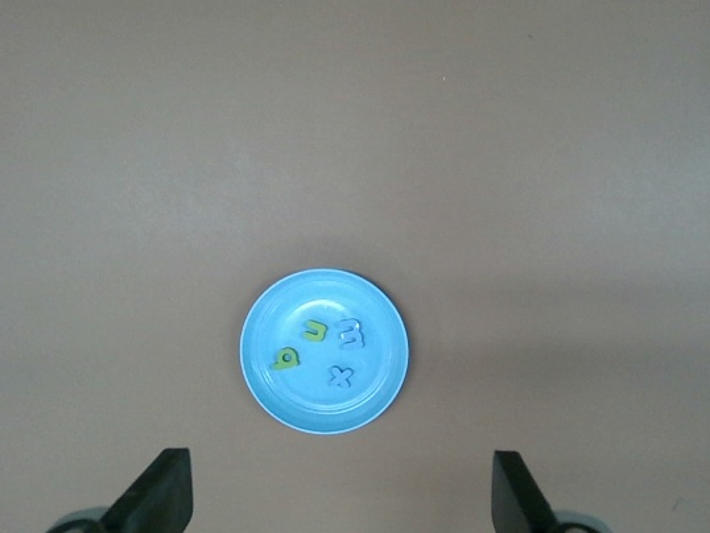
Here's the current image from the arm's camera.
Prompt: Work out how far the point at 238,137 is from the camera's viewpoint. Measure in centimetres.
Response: around 62.1 centimetres

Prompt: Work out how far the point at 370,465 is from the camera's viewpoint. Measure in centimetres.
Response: around 63.2 centimetres

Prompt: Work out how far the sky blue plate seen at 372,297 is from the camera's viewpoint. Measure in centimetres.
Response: around 60.8 centimetres

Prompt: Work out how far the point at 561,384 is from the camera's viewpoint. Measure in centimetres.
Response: around 61.4 centimetres

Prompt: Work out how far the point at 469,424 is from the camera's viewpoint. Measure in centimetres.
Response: around 62.2 centimetres

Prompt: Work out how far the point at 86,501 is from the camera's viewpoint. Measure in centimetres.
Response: around 65.6 centimetres

